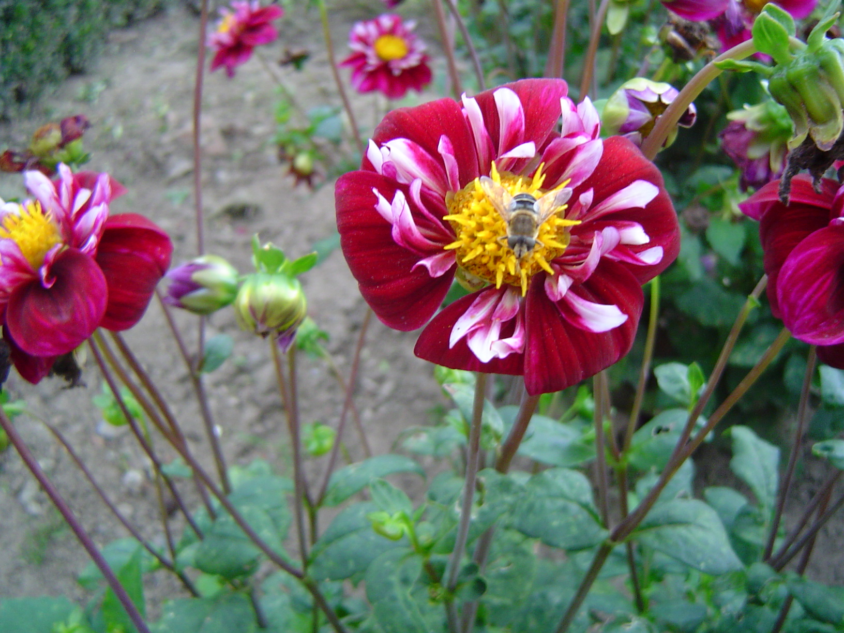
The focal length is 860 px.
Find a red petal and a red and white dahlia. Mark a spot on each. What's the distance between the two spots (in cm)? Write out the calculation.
Red petal: at (383, 256), depth ≈ 18.5 cm
Red and white dahlia: at (467, 236), depth ≈ 18.9 cm
Gap in the image plane ≈ 1.9 cm
Depth gap = 18.9 - 18.5 = 0.4 cm
Distance = √(gap in the image plane² + depth gap²) = √(1.9² + 0.4²) = 1.9 cm
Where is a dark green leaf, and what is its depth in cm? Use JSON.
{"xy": [689, 536], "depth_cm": 23.3}
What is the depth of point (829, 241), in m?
0.18
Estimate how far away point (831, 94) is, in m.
0.17
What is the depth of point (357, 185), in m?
0.18
